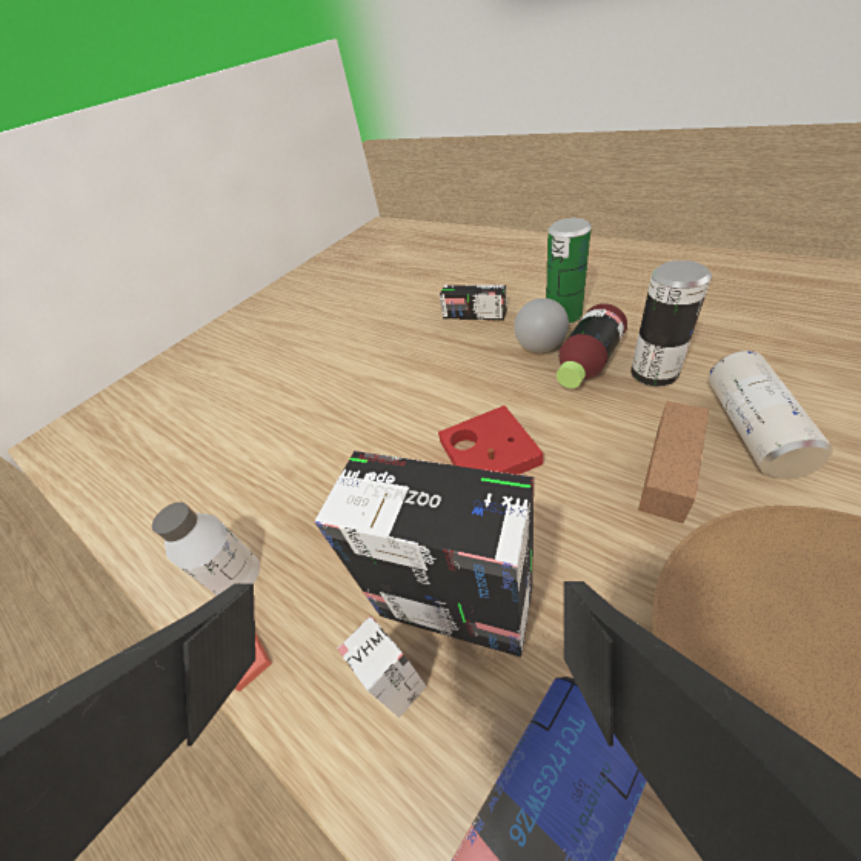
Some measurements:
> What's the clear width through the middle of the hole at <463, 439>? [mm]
~31mm.
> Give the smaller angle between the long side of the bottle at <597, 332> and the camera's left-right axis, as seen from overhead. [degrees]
~55°.
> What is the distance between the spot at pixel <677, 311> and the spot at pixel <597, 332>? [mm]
~93mm.
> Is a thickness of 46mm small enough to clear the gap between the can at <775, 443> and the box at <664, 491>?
No.
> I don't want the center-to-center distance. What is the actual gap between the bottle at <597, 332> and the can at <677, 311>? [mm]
~24mm.
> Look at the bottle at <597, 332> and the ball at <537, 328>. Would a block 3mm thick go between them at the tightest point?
Yes.
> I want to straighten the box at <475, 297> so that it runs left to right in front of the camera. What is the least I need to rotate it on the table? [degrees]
~18°.
